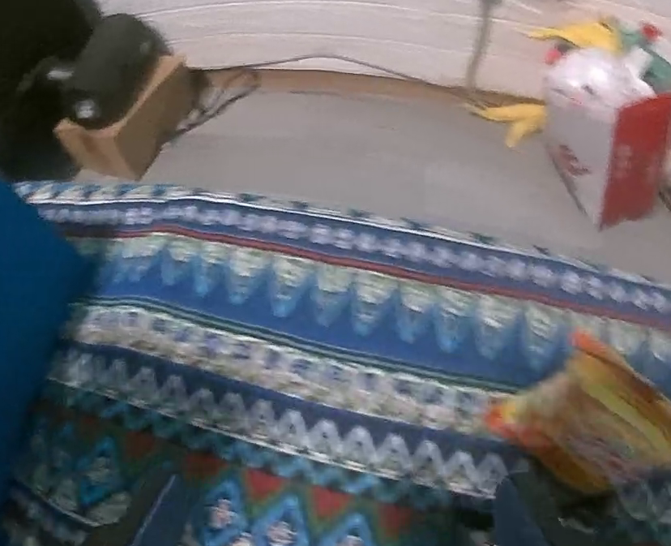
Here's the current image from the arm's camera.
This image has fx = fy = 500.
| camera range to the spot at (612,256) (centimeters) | 67.3 |
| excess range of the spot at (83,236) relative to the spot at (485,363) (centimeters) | 8.1 |
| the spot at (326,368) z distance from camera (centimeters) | 26.6 |
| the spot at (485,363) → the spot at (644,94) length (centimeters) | 46.7 |
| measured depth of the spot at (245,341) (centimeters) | 27.5 |
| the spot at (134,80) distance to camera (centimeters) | 82.1 |
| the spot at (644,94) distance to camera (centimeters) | 49.6 |
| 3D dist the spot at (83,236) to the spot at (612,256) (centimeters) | 68.8 |
